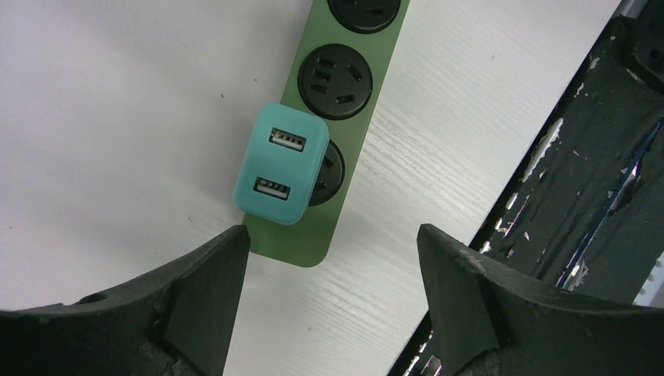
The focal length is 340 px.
(1) Would you say the teal boxy USB plug at [289, 140] is narrower than 5 cm? Yes or no?
Solution: Yes
(2) In image coordinates, must the green plastic power strip at [296, 244] move up or down to reach the teal boxy USB plug at [289, 140]?
Solution: Up
